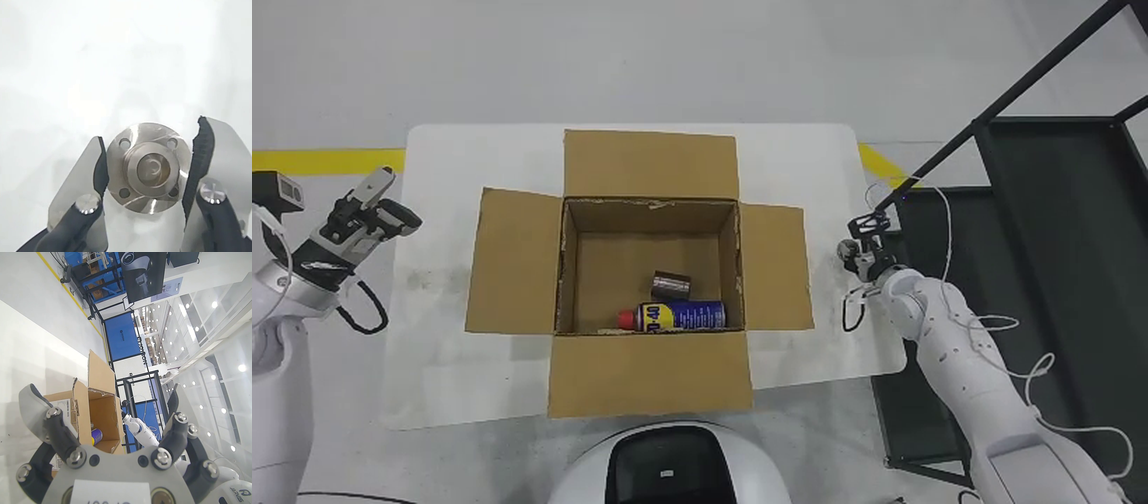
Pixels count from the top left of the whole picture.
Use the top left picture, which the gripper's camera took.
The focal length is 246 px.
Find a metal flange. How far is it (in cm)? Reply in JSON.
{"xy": [150, 187], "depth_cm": 13.1}
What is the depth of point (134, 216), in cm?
15.8
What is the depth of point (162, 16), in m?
0.165
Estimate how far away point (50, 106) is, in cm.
15.7
